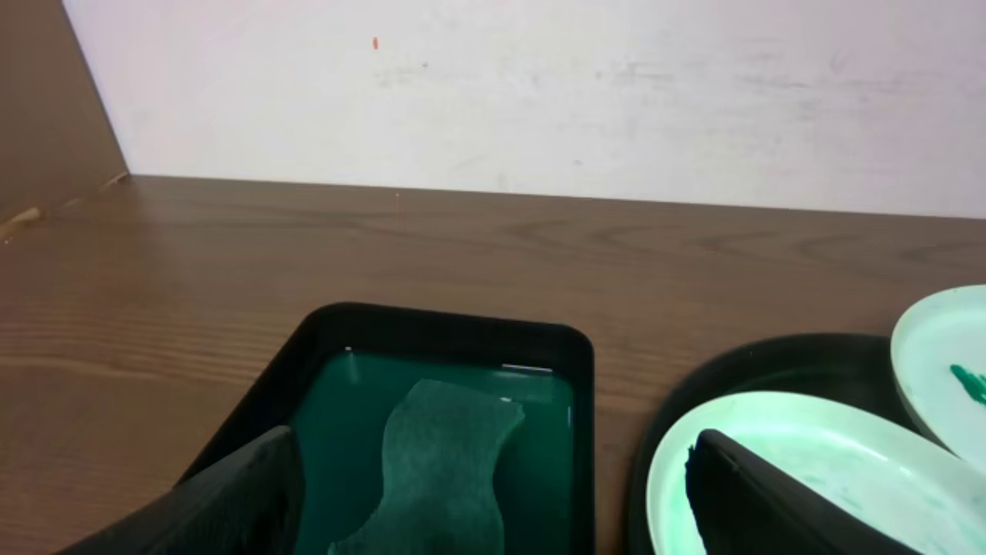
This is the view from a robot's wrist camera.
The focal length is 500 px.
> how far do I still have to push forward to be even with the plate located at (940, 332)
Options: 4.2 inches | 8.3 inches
8.3 inches
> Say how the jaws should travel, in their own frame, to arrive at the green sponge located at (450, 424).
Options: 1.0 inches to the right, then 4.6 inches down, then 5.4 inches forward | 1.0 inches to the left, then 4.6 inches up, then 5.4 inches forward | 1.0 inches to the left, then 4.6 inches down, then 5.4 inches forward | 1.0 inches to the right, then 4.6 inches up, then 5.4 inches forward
1.0 inches to the left, then 4.6 inches down, then 5.4 inches forward
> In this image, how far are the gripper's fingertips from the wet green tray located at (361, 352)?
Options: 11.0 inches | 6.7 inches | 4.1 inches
11.0 inches
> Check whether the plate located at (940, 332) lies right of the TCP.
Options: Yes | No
Yes
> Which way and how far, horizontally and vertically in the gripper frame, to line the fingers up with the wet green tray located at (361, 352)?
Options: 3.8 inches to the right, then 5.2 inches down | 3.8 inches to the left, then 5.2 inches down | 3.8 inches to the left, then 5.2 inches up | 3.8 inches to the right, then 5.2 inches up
3.8 inches to the left, then 5.2 inches down
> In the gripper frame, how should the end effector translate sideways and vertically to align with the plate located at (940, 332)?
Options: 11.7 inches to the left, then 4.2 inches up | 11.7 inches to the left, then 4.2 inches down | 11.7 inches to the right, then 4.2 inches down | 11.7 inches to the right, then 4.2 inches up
11.7 inches to the right, then 4.2 inches down
